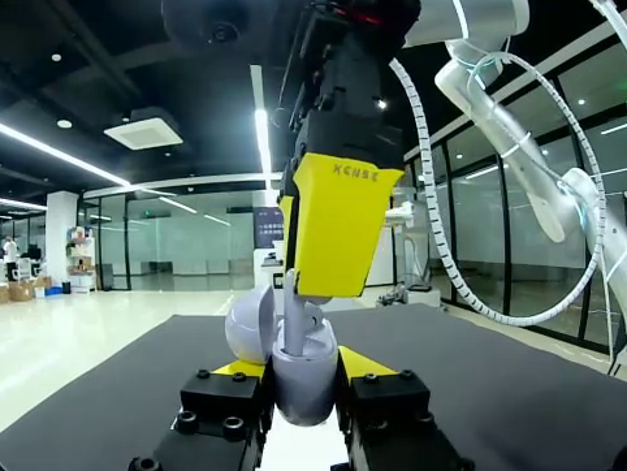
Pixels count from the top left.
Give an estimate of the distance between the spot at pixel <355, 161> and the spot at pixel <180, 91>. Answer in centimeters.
About 354.3 cm.

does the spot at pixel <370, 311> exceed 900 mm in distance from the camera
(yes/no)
No.

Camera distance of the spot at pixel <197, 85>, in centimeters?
About 265.0 cm.

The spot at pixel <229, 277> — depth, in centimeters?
About 470.1 cm.

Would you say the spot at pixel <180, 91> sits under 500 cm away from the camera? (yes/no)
Yes.

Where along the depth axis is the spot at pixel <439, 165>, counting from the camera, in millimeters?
About 3714 mm.

